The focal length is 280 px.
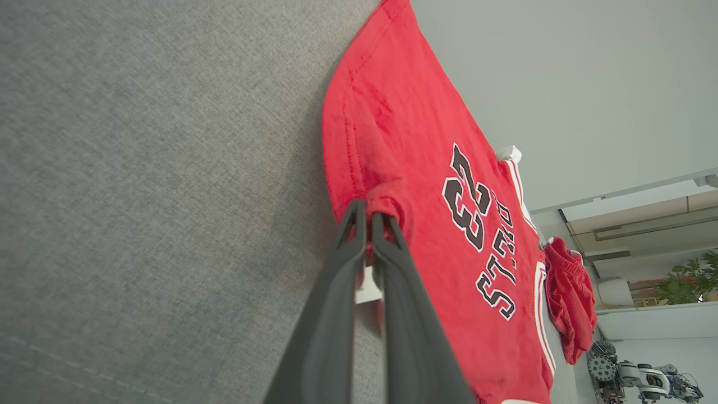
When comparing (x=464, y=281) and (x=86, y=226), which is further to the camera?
(x=464, y=281)

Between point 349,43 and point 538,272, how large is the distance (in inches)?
14.17

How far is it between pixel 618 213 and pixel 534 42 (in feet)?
10.70

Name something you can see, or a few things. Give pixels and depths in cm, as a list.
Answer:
- pale wall (561, 84): 63.5 cm
- red cloth (426, 169): 23.3 cm

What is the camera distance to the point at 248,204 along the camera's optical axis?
0.13 m

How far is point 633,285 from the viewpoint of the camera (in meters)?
3.24

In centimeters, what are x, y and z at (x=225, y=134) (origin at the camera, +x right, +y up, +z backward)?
(-6.1, 2.7, -12.6)

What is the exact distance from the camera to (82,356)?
93mm

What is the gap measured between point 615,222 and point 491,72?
3.35 meters

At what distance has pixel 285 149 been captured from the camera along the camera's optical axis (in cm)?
14.4

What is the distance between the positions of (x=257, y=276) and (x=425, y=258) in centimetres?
12.3

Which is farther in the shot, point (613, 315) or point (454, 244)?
point (613, 315)

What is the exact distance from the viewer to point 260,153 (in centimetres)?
13.5

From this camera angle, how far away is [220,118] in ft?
0.41

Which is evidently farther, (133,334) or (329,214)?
(329,214)

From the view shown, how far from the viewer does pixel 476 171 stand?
0.998ft

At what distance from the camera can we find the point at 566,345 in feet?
1.35

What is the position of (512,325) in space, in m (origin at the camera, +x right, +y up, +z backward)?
(0.159, -0.136, -0.279)
